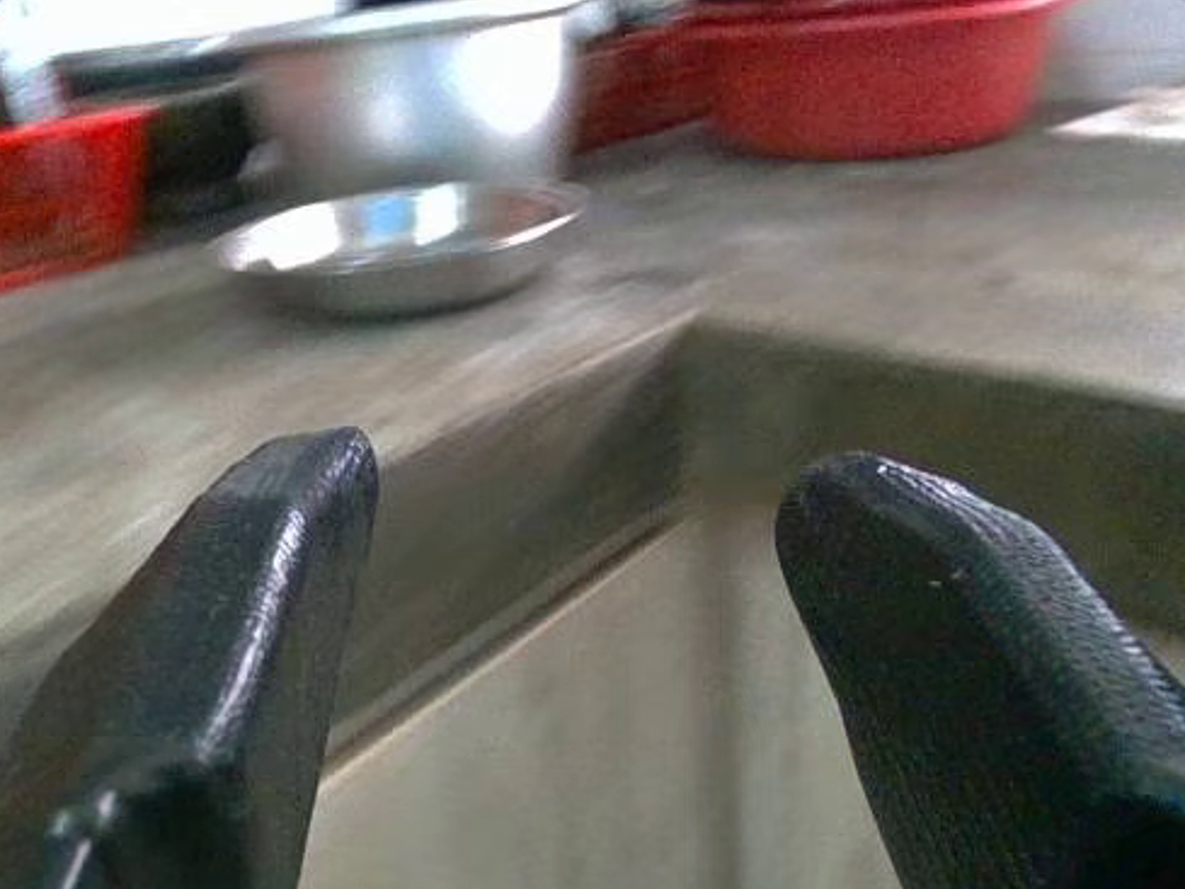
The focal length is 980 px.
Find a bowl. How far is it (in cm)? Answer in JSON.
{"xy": [478, 224], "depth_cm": 51.7}
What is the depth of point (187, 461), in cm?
30.3
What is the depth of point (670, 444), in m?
0.40
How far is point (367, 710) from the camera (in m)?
0.31
